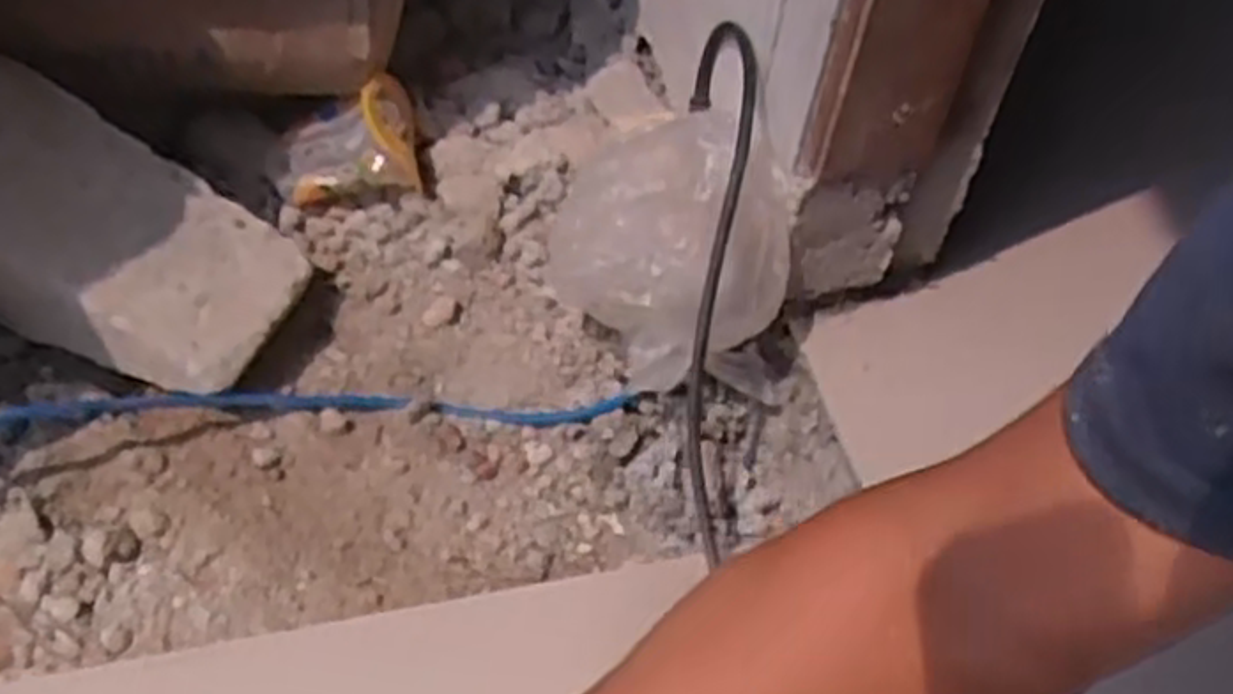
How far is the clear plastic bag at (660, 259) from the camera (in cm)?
62.8
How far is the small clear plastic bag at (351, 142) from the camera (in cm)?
71.5
